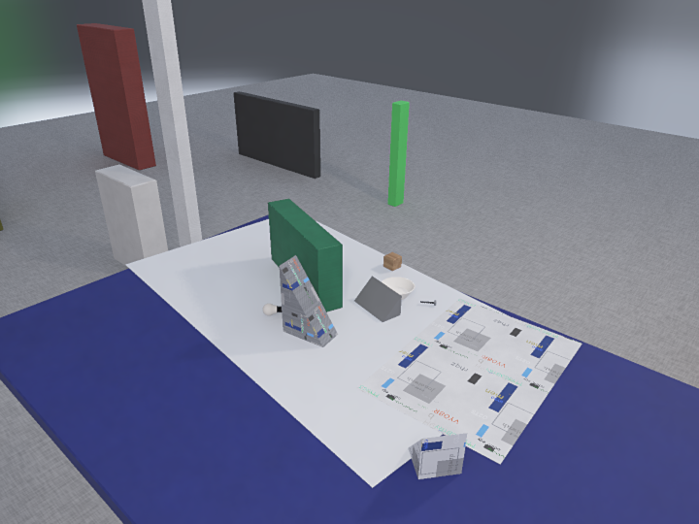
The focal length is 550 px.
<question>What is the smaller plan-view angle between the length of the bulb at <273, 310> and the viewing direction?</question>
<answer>87 degrees</answer>
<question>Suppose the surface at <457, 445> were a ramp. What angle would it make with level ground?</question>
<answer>90 degrees</answer>
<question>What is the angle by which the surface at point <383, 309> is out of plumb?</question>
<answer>45 degrees</answer>
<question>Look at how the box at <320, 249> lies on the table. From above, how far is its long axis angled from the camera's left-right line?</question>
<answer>62 degrees</answer>
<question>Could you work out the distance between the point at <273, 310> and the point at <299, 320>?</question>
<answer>78mm</answer>
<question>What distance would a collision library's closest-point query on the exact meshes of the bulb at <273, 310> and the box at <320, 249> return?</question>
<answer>48mm</answer>
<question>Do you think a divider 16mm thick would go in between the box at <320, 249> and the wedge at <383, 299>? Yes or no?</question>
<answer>Yes</answer>
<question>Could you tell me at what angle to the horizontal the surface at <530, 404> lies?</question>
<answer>0 degrees</answer>
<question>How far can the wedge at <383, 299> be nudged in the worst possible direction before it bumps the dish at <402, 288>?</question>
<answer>6mm</answer>
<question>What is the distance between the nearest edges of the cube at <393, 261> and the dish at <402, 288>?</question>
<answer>53mm</answer>
